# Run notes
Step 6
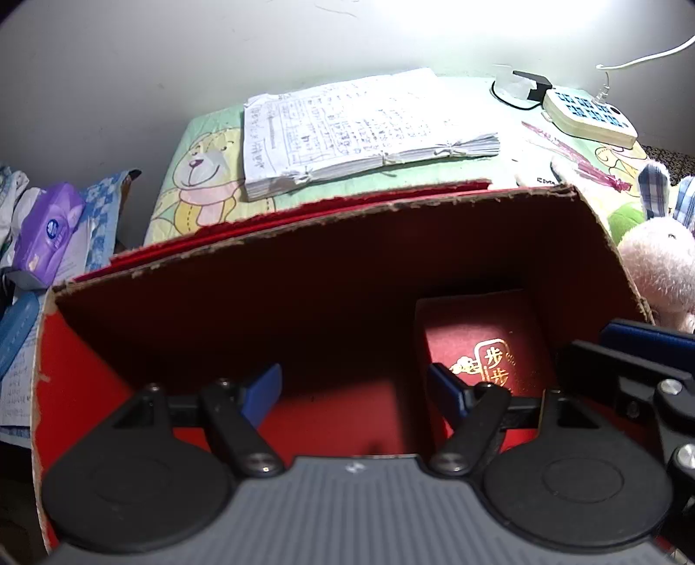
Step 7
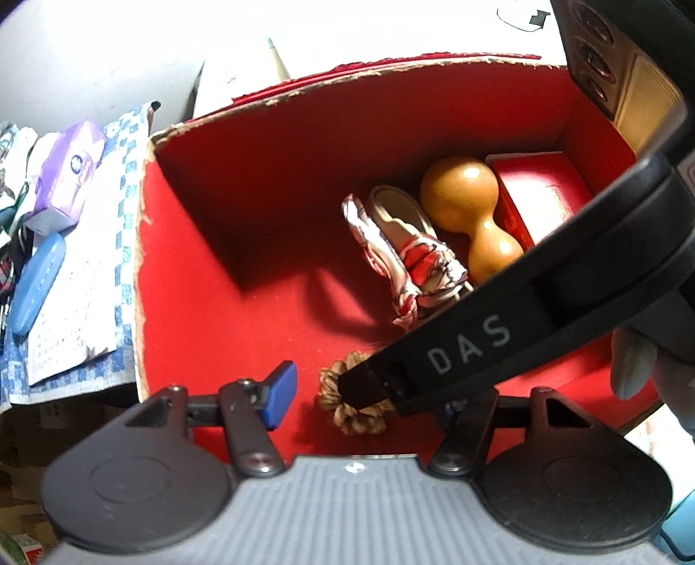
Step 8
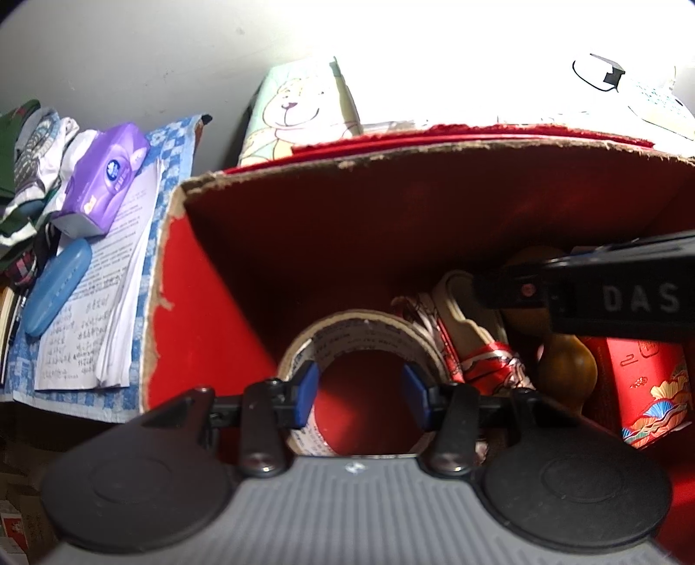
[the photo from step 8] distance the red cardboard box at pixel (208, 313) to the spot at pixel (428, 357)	0.104 metres
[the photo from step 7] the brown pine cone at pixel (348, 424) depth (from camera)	0.179 metres
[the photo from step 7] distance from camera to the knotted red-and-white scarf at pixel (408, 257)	0.201 metres
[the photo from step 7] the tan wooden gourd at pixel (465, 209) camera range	0.205 metres
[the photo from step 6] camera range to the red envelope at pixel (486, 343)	0.188 metres
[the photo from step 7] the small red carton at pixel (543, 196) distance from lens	0.204 metres
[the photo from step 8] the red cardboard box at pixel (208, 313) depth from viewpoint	0.132 metres
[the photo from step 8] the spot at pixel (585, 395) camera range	0.152 metres
